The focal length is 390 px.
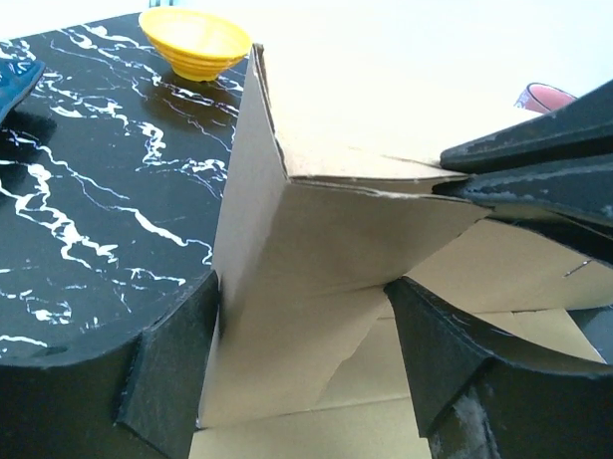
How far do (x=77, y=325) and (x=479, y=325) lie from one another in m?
0.223

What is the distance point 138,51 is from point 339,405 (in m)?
0.465

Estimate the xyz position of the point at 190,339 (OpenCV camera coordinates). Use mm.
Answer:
(-34, 32, 113)

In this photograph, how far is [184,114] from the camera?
0.409 meters

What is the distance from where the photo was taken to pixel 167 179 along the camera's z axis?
333mm

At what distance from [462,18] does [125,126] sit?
1.387 feet

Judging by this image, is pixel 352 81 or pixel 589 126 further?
pixel 352 81

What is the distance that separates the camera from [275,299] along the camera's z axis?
12.5cm

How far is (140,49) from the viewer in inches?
18.95

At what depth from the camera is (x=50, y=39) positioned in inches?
17.30

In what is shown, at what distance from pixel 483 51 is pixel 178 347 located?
541mm

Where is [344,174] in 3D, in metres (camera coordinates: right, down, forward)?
(0.009, -0.013, 0.092)

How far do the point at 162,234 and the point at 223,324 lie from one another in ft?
0.569

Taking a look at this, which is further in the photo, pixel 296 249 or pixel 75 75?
pixel 75 75

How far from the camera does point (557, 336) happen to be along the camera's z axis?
0.323m

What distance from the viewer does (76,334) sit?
0.222 m

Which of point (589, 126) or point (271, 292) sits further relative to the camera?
point (271, 292)

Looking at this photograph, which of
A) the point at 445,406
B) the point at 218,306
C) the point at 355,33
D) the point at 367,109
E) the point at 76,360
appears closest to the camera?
the point at 76,360

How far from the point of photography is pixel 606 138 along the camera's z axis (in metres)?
0.073

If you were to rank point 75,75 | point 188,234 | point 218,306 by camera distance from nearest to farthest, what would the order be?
1. point 218,306
2. point 188,234
3. point 75,75

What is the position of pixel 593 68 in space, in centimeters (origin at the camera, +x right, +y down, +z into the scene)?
(34.7, -19.5, 46.2)

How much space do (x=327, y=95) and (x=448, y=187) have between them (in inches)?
1.76

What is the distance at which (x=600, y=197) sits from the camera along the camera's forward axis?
0.072 meters
